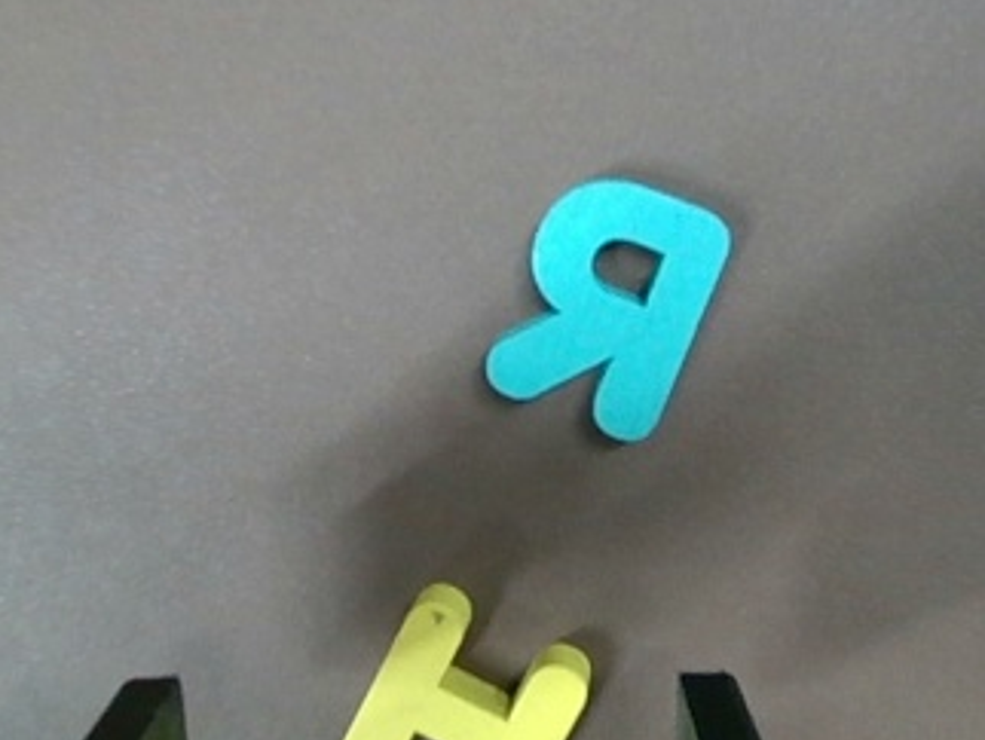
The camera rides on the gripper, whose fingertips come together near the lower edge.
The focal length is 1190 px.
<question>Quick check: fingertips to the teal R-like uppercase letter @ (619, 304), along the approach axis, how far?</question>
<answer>around 0.7 centimeters</answer>
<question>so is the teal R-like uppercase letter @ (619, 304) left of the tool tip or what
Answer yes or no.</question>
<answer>no</answer>
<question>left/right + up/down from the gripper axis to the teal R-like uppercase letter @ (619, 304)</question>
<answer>2.6 centimeters right, then 5.7 centimeters up</answer>
